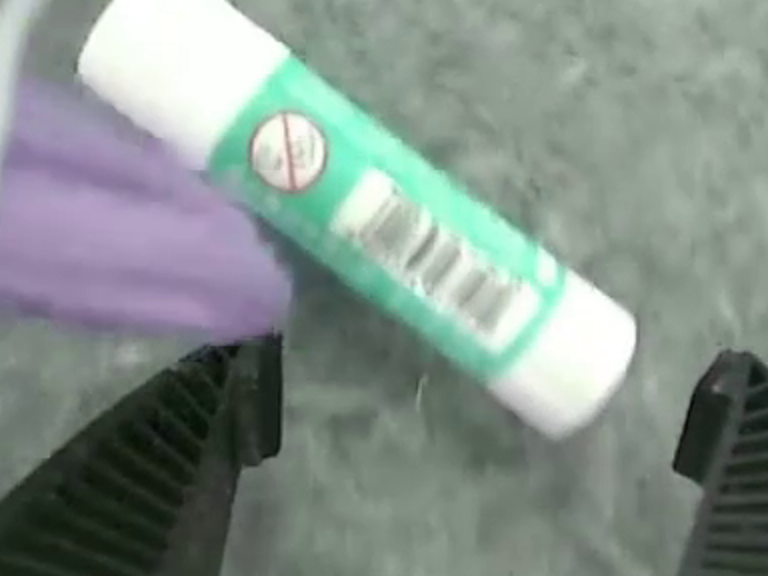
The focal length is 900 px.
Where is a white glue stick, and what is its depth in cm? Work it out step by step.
Position in the image: (171, 53)
Edges: (316, 258), (403, 143)
Size in pixels = √((403 - 316)² + (258 - 143)²) = 144 px
True size ≈ 1.9 cm
Depth = focal length · true size / size in pixels = 900 · 1.9 / 144 = 11.9 cm
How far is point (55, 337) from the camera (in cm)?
12.9
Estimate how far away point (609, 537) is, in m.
0.136
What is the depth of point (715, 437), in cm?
10.9
